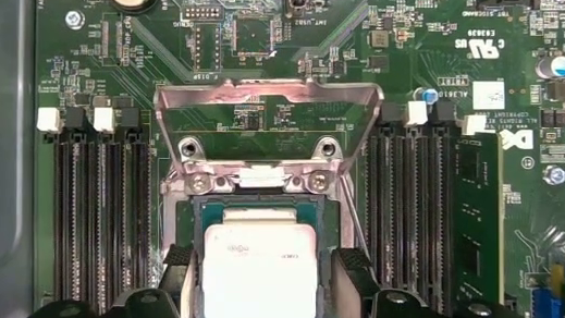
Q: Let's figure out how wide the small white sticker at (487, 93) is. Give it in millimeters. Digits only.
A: 13
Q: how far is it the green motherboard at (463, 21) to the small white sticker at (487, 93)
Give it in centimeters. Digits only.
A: 3.1
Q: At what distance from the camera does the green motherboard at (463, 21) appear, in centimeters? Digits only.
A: 17.8
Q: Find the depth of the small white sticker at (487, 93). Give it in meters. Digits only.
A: 0.177
